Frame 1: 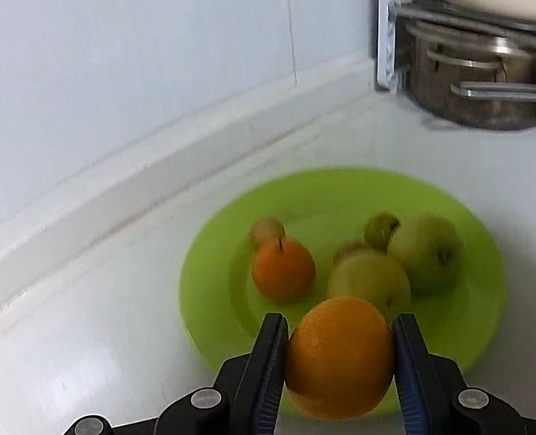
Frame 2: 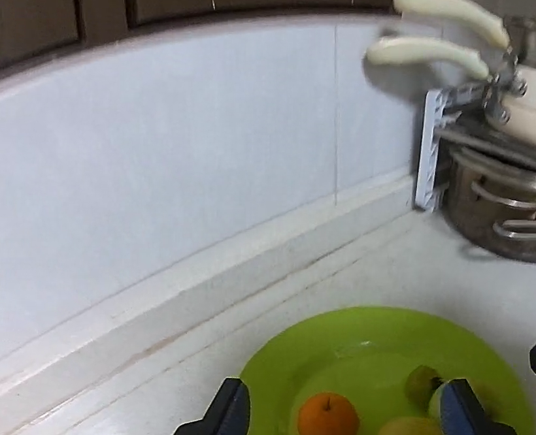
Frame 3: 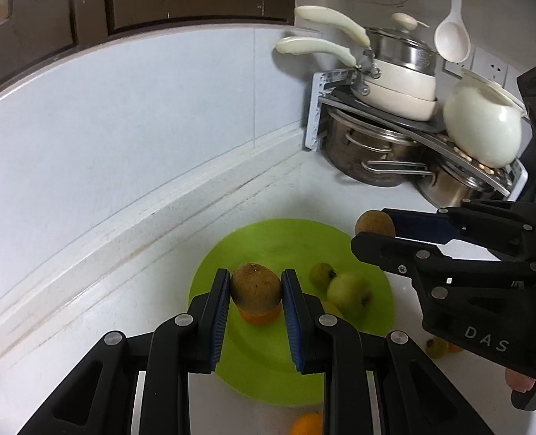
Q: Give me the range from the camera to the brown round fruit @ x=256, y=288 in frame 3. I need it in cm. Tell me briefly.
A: 10.7 centimetres, roughly.
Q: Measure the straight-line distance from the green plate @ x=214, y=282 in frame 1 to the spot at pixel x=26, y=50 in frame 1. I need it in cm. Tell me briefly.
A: Approximately 23.0 centimetres.
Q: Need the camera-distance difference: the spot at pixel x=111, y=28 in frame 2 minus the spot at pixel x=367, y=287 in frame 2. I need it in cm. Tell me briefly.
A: About -8.6 centimetres.
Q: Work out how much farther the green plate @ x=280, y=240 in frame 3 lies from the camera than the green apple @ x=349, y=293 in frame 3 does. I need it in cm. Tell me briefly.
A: It's 8.8 centimetres deeper.
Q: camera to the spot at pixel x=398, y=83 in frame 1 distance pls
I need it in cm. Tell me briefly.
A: 49.7 centimetres.
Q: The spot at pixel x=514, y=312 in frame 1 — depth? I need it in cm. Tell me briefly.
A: Around 22.3 centimetres.
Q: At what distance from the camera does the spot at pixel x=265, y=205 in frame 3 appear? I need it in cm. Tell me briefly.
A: Estimated at 35.6 centimetres.
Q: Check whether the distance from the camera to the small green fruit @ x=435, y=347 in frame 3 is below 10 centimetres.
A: no
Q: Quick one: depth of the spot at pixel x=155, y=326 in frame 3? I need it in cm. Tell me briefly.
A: Somewhere near 21.5 centimetres.
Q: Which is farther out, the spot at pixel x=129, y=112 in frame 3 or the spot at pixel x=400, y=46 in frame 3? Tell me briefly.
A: The spot at pixel x=400, y=46 in frame 3 sits farther back.
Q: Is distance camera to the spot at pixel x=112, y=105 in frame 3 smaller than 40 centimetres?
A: yes
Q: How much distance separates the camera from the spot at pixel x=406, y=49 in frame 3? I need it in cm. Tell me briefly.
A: Around 25.8 centimetres.
